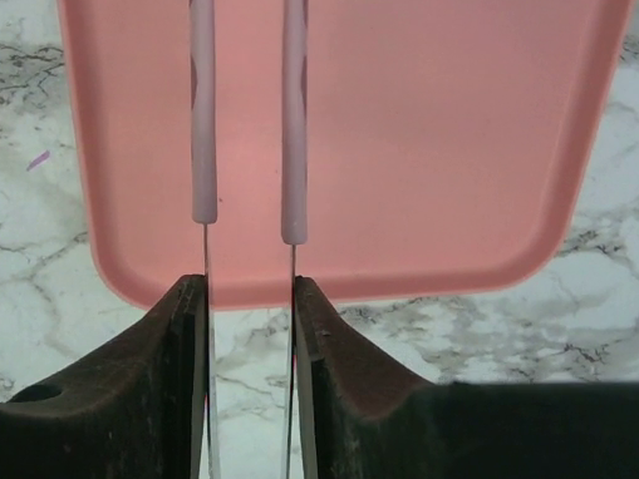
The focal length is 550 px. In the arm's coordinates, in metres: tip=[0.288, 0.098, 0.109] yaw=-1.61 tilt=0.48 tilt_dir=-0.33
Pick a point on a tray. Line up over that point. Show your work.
Tray: pixel (451, 103)
Going straight down, the gripper lands at: (226, 173)
Error right in the picture ≈ 0.098 m
Error up in the picture ≈ 0.028 m
Picture right, in the arm's axes = (cos(yaw), sin(yaw)) = (cos(-1.61), sin(-1.61)) = (-0.039, -0.999)
Picture up, in the arm's axes = (-sin(yaw), cos(yaw)) = (0.999, -0.039)
Move = error right * picture right + error up * picture up = 0.098 * (-0.039, -0.999) + 0.028 * (0.999, -0.039) = (0.024, -0.099) m
Target = tip + move = (0.288, 0.098) + (0.024, -0.099) = (0.312, -0.001) m
Distance to move = sqrt(0.024^2 + (-0.099)^2) = 0.102 m
Already lined up (within 0.02 m)? 0.102 >= 0.02, so no
